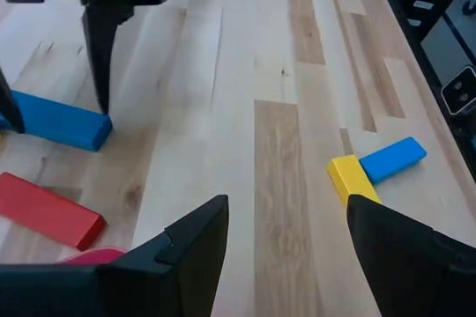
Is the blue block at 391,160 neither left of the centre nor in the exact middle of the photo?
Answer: Yes
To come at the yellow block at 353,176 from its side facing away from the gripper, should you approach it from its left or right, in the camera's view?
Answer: Right
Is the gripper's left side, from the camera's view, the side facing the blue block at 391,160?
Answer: No
